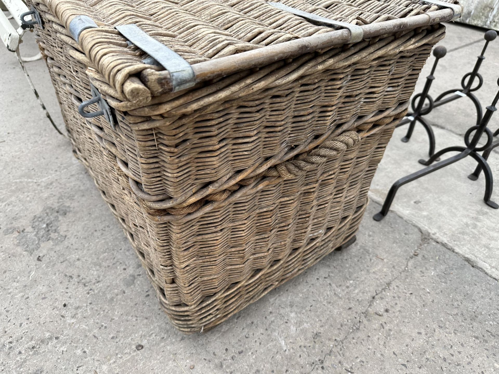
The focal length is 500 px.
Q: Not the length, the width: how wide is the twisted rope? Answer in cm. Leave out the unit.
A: 2.6
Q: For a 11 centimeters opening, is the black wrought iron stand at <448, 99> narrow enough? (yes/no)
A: no
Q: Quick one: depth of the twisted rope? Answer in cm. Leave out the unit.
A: 81.9
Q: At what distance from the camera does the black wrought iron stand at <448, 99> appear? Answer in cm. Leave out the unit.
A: 165.7
